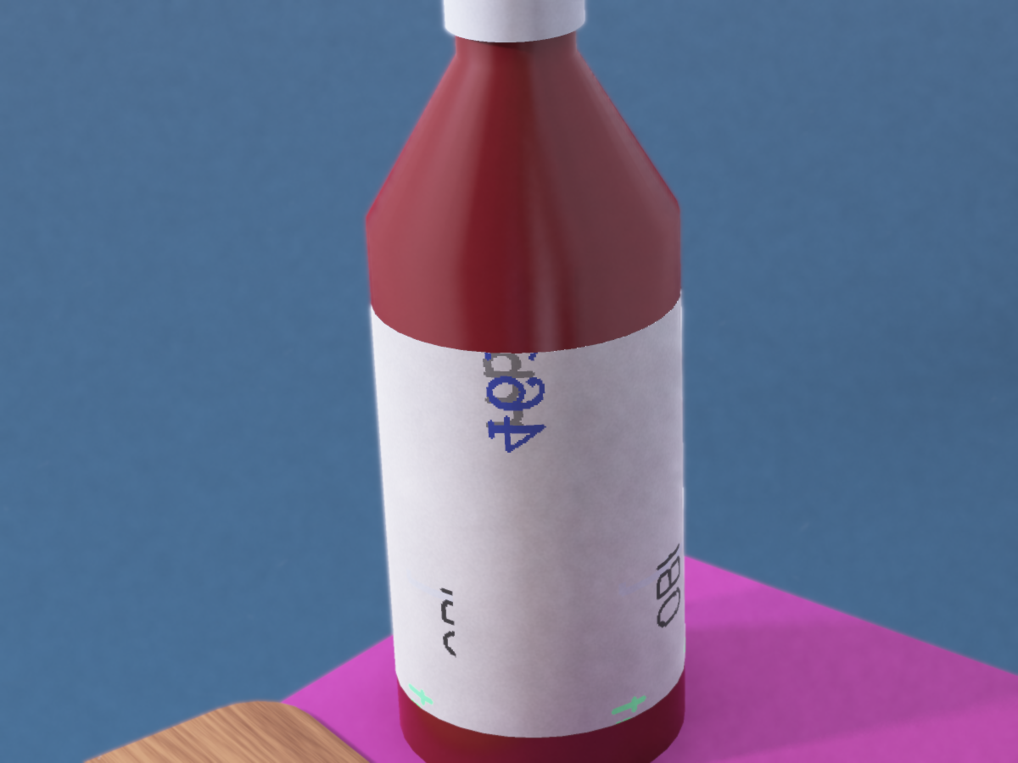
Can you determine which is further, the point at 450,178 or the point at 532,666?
the point at 532,666

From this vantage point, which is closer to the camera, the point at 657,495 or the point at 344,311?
the point at 657,495

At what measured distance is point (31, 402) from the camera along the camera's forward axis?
8.001ft

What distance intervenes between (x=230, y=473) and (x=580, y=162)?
1.808m

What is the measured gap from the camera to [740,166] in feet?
9.914

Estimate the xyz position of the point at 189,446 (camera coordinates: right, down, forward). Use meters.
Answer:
(-0.319, 0.065, 2.327)

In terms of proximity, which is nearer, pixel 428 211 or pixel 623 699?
pixel 428 211

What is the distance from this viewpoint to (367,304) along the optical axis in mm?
2645

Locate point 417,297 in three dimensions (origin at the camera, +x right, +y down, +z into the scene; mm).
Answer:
(-19, -18, 494)

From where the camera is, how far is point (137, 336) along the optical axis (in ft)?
8.494

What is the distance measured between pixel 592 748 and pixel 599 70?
2.948 meters

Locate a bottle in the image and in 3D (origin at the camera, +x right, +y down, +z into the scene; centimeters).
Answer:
(530, 408), at (0.5, 0.6, 49.6)

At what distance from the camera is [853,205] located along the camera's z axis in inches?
113.17

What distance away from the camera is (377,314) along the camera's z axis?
512mm

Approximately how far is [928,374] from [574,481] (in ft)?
6.417

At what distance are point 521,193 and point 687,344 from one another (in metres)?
2.032

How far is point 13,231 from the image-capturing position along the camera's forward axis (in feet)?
9.538

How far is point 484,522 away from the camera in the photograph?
50.9 cm
